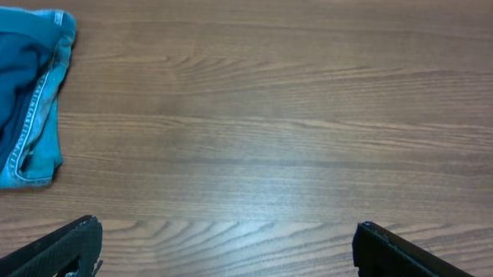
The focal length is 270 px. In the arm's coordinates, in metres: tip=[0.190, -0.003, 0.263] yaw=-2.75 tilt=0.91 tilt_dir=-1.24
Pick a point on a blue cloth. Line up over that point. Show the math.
Blue cloth: at (18, 39)
Where the gripper would land: (211, 257)
Gap right in the image ≈ -0.267 m
Gap up in the image ≈ 0.258 m
Image right, in the arm's axes = (cos(yaw), sin(yaw)) = (cos(-2.75), sin(-2.75)) = (-0.924, -0.382)
Image up, in the arm's axes = (-sin(yaw), cos(yaw)) = (0.382, -0.924)
Move = gap right · image right + gap up · image up = -0.267 · (-0.924, -0.382) + 0.258 · (0.382, -0.924) = (0.345, -0.136) m
New position = tip + move = (0.190, -0.003) + (0.345, -0.136) = (0.535, -0.139) m
Length of the move = √(0.345² + (-0.136)²) = 0.371 m
Lined up to begin with (within 0.02 m)? 0.371 ≥ 0.02, so no
